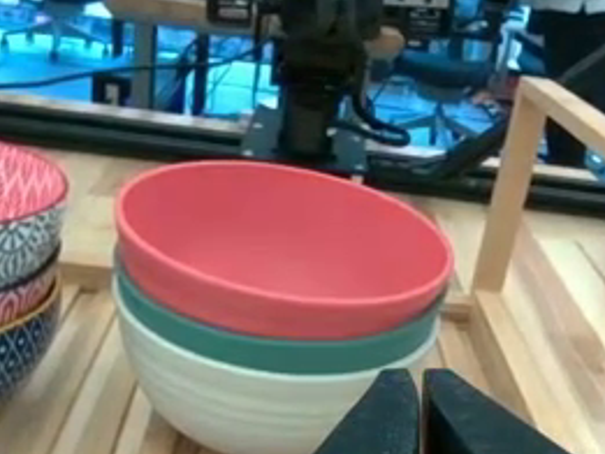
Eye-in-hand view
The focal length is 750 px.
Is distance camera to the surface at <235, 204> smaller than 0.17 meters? nope
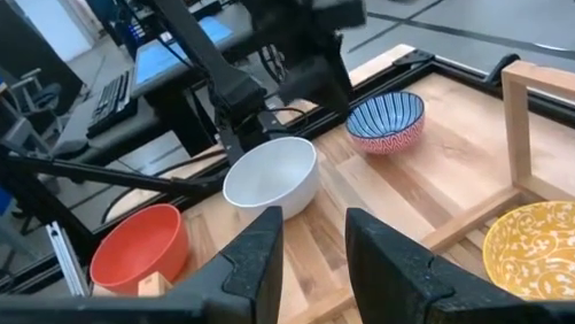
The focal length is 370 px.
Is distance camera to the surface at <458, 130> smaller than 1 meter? yep
